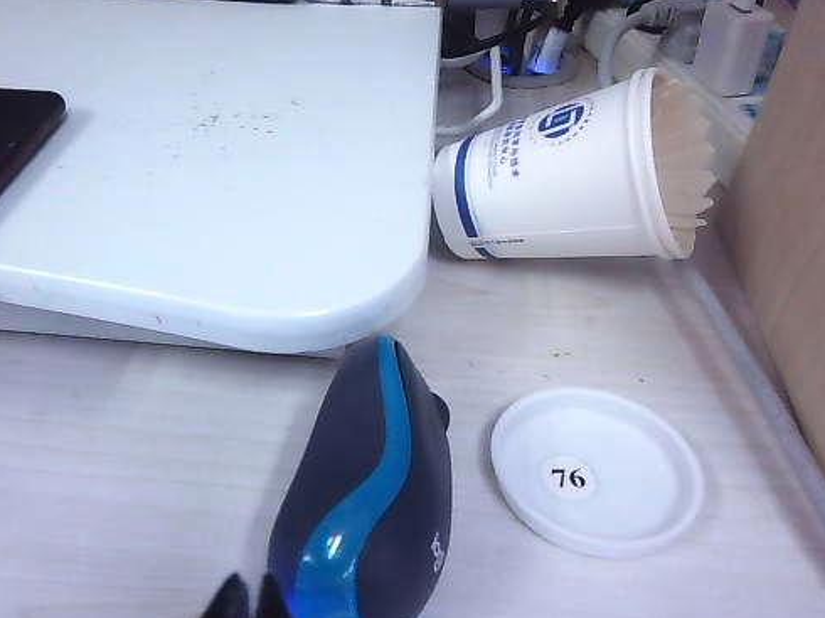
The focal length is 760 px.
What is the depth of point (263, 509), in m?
0.257
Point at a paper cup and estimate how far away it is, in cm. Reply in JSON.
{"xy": [559, 181], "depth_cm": 29.7}
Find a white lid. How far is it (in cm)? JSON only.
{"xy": [596, 474], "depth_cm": 26.2}
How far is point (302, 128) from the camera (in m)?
0.336
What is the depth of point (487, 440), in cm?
27.8
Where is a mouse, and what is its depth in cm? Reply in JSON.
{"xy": [361, 526], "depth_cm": 19.1}
